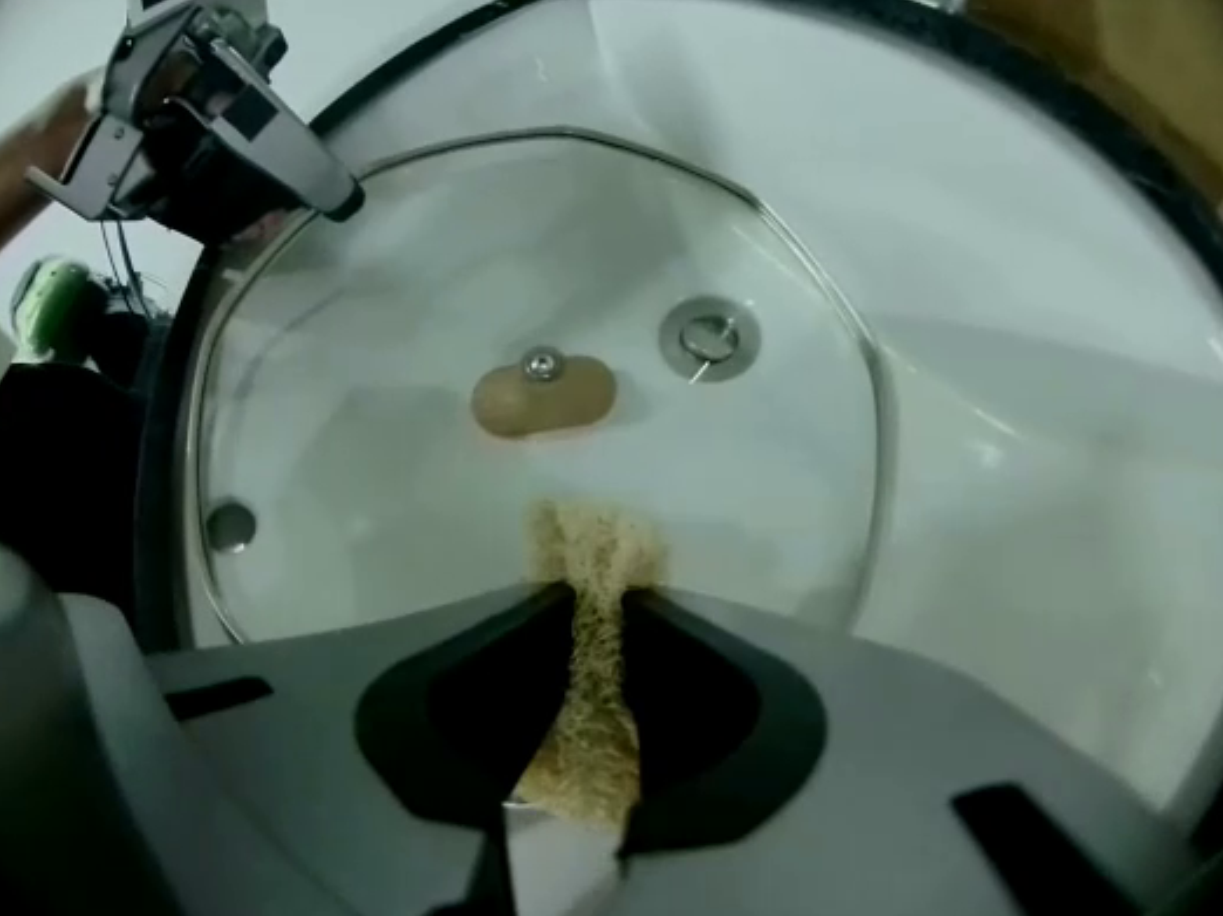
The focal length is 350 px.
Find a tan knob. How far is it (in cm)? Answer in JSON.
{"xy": [540, 394], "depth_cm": 17.5}
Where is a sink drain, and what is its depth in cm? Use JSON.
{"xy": [711, 338], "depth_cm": 19.7}
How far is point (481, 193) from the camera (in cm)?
22.2
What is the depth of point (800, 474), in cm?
15.7
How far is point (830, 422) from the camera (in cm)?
16.1
